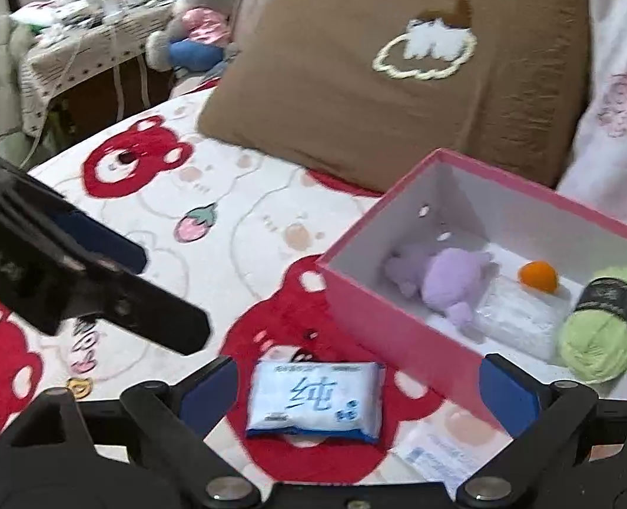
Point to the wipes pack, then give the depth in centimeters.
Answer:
(314, 402), 38.0 centimeters

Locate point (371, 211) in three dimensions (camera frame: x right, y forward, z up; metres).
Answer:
(0.055, 0.416, 0.041)

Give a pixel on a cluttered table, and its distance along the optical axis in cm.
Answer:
(83, 31), 112.9 cm

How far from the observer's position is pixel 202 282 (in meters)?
0.541

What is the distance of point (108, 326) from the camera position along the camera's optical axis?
0.502 metres

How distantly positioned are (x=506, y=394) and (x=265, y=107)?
651mm

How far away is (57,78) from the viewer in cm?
108.6

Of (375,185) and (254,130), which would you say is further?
(254,130)

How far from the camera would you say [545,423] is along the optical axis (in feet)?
0.236

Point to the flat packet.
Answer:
(445, 452)

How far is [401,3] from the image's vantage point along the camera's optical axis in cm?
53.3

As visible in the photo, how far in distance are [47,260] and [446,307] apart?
38.4 cm

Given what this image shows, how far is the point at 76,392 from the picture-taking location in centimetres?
42.7

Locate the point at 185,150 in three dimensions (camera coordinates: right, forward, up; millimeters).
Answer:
(-238, 770, 189)

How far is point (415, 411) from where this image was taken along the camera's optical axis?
38.0 centimetres

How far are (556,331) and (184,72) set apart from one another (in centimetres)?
122.8

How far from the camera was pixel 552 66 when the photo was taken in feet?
1.287

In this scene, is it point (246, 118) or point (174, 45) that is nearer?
point (246, 118)

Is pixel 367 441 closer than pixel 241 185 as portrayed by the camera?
Yes

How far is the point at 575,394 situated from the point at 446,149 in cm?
44.4
